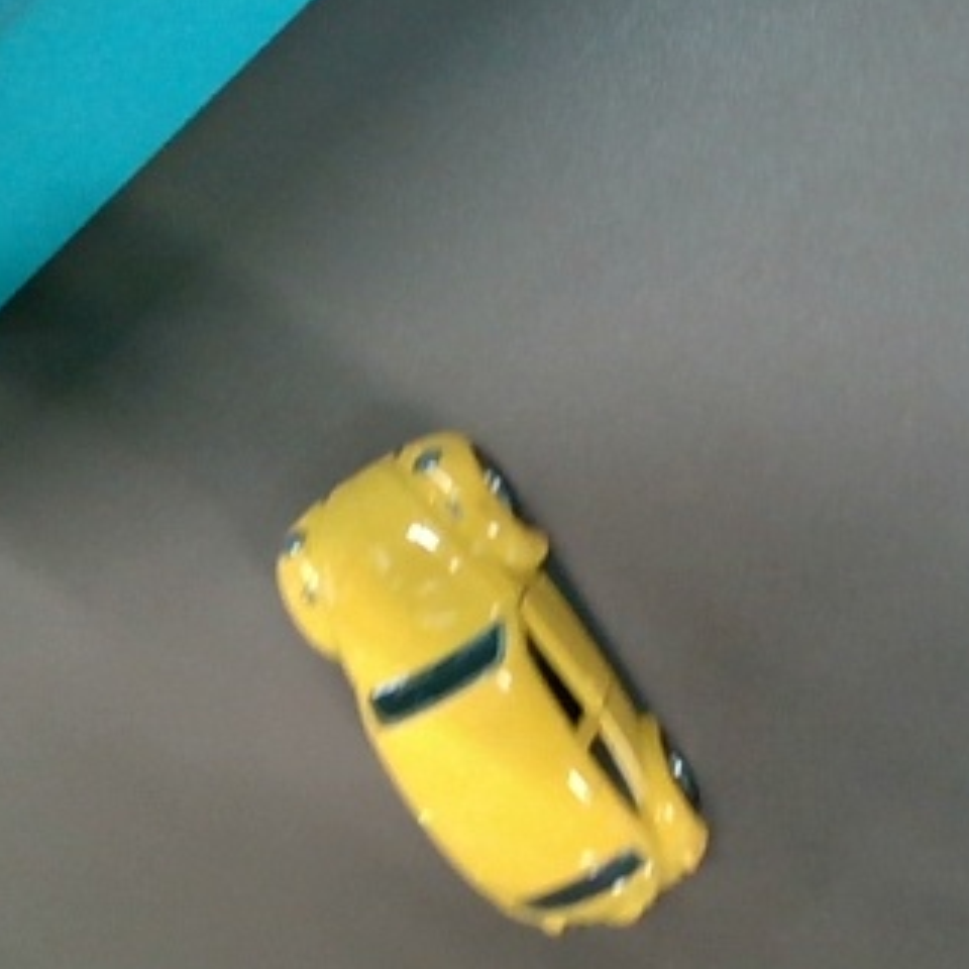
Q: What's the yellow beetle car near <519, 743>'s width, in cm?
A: 5 cm.
